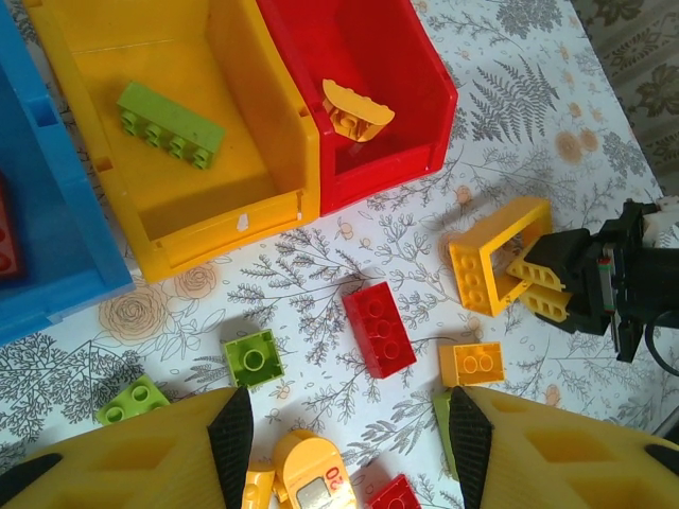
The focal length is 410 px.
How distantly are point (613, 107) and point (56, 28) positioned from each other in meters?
0.584

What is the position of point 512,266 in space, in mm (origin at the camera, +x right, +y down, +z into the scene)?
(146, 10, 354)

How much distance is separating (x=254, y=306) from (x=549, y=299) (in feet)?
0.779

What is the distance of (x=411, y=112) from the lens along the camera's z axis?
33.4 cm

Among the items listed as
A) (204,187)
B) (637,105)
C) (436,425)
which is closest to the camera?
(204,187)

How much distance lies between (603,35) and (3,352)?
0.754 m

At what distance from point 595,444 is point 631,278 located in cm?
27.4

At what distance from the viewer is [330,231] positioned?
1.066 feet

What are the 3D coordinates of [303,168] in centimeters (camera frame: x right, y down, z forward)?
(-2.5, -5.5, 26.1)

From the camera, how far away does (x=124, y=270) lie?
0.205 meters

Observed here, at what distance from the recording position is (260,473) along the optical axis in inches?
9.49

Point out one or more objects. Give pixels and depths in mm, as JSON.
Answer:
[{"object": "red brick", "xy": [379, 329], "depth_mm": 303}, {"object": "green brick", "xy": [170, 124], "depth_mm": 260}, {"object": "orange brick", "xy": [471, 363], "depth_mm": 328}, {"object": "red bin", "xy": [413, 159], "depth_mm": 319}, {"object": "yellow bin", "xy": [228, 228], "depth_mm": 254}, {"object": "green square", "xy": [255, 357], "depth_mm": 264}]

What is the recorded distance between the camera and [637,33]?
54.6 centimetres

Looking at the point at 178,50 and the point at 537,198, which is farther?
the point at 537,198

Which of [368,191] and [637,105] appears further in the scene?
[637,105]

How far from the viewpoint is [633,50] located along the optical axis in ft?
1.821

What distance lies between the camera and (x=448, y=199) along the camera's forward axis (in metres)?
0.379

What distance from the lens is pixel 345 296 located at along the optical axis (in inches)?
12.09
